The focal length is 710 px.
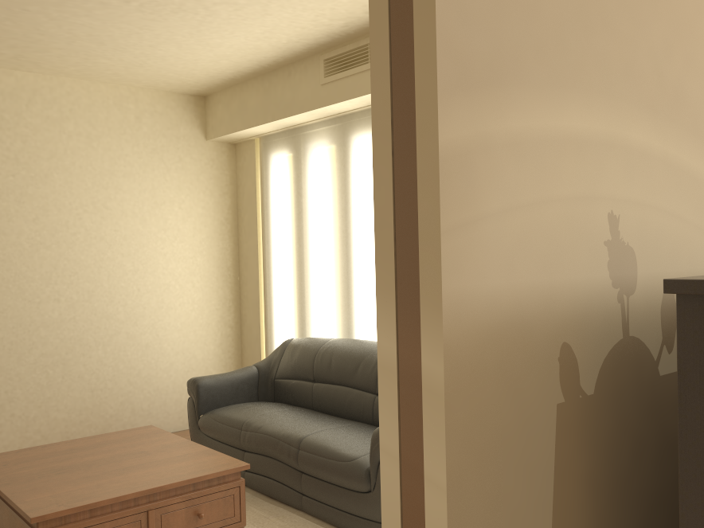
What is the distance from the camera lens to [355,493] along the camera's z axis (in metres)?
3.80

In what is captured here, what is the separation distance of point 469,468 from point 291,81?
4.93 metres

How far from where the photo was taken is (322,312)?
5677mm

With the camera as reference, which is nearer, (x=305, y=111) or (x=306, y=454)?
(x=306, y=454)

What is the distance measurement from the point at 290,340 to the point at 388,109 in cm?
491

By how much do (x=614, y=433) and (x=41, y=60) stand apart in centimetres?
524

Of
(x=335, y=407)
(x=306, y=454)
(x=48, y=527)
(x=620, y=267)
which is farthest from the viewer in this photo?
(x=335, y=407)

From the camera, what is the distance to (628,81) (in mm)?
1031

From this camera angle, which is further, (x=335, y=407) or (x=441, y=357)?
(x=335, y=407)

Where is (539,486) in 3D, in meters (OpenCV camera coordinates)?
(0.24, 0.28, 0.89)

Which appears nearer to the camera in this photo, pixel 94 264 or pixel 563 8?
pixel 563 8

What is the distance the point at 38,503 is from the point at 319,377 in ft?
7.36

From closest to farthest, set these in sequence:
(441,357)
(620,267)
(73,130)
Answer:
1. (441,357)
2. (620,267)
3. (73,130)

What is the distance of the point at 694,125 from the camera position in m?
1.17

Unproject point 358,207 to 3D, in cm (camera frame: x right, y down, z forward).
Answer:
(5, -42, 529)

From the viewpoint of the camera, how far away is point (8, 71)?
5.43 m

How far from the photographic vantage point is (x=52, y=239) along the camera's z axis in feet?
18.4

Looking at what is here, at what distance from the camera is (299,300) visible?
5921mm

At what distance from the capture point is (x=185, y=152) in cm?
636

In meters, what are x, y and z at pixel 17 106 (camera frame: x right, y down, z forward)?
(-2.56, -1.21, 5.47)

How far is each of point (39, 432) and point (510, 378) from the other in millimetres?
5512

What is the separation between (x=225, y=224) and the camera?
6.61 metres

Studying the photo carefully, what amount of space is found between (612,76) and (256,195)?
219 inches
